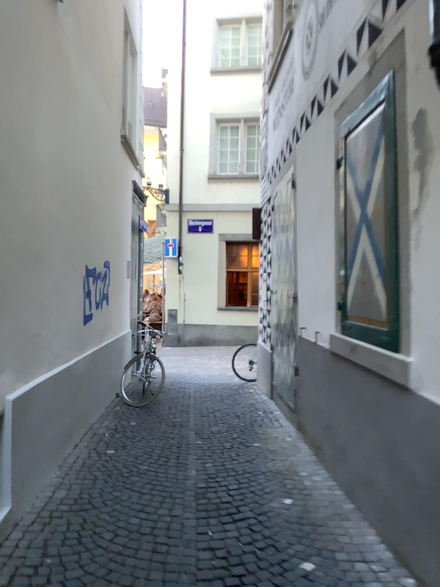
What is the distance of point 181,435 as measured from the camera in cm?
466

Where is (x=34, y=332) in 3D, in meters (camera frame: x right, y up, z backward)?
(-1.20, -0.29, -3.15)

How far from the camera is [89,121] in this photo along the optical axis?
4758 mm

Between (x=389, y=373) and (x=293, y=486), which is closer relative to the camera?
(x=389, y=373)

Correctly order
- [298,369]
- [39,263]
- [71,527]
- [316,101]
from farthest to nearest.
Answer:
[298,369], [316,101], [39,263], [71,527]

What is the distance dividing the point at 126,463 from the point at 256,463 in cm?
105

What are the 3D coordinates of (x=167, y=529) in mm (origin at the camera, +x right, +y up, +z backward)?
(-301, -1410, -2824)

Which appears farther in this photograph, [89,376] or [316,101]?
[89,376]

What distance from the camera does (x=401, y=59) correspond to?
93.8 inches

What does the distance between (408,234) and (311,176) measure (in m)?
1.97

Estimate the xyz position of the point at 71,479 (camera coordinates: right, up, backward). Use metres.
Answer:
(-1.05, -1.36, -3.44)

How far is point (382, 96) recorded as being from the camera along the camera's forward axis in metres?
2.68

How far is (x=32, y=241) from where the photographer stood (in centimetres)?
308

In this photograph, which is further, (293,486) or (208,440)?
(208,440)

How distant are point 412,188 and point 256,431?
10.5ft

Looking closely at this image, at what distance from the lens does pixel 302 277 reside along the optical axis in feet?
15.4

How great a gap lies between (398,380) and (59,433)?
256 cm

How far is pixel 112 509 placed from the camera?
120 inches

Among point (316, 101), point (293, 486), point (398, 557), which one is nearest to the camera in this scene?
point (398, 557)

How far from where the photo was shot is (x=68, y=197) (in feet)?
13.2

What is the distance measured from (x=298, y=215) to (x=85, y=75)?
240cm

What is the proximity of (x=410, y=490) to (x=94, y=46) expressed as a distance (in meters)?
4.60

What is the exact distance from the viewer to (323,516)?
299cm
